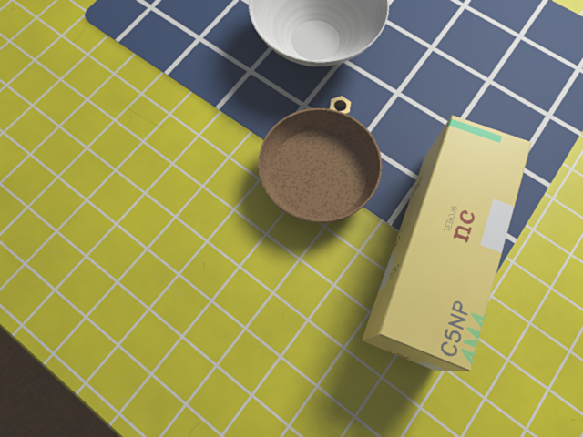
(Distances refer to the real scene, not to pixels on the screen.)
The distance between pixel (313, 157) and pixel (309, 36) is 117 millimetres.
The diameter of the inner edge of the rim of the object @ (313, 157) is 89 millimetres.
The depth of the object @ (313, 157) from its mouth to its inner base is 19 millimetres.
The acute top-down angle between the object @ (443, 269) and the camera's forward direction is 21°.
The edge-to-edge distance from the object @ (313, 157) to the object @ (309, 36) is 32 millimetres.
